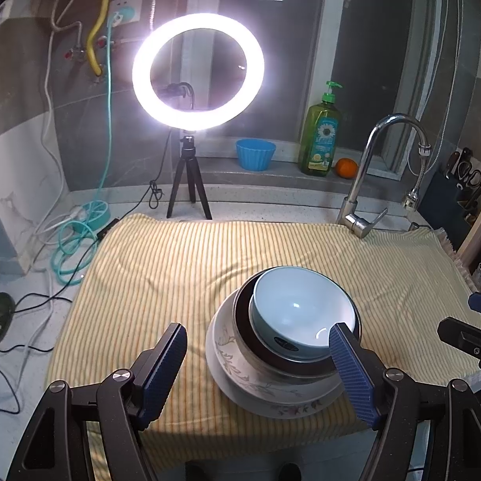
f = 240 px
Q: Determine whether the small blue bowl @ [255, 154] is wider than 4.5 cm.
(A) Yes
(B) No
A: A
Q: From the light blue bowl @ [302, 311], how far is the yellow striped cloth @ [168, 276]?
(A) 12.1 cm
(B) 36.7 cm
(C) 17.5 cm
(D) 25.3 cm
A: D
